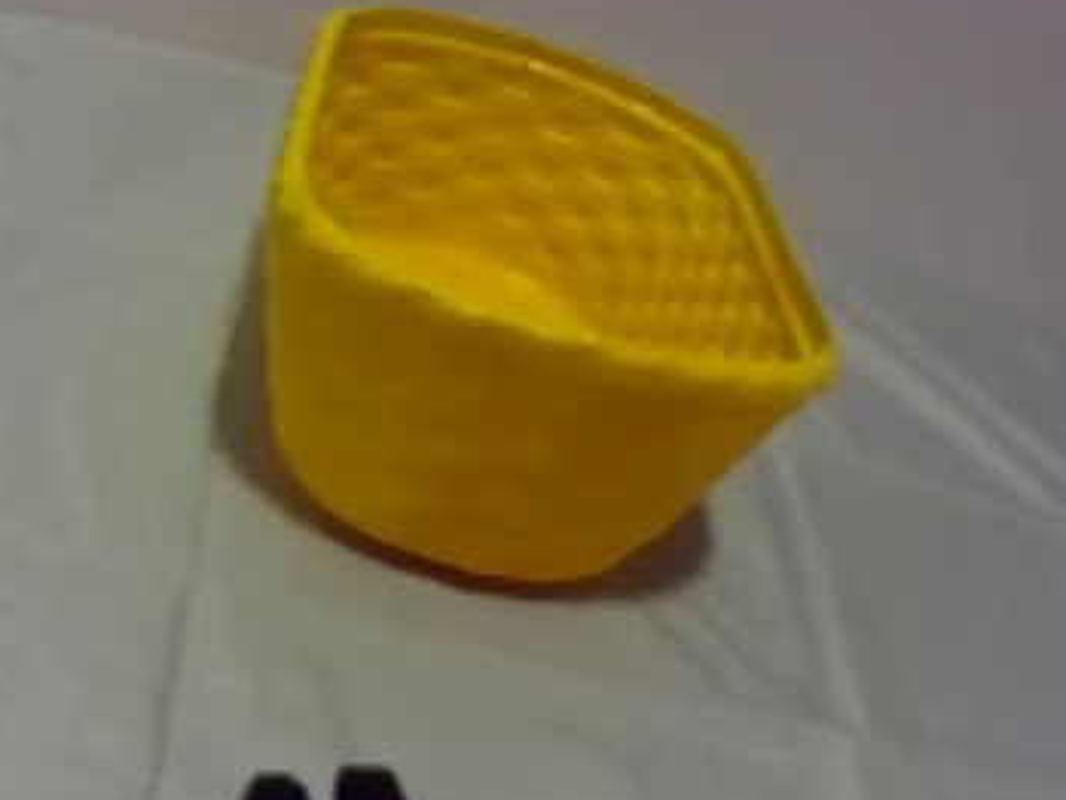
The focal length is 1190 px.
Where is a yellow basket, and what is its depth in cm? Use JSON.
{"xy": [551, 340], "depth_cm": 29.8}
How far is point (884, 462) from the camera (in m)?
0.51
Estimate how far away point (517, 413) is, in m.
0.32
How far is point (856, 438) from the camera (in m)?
0.52
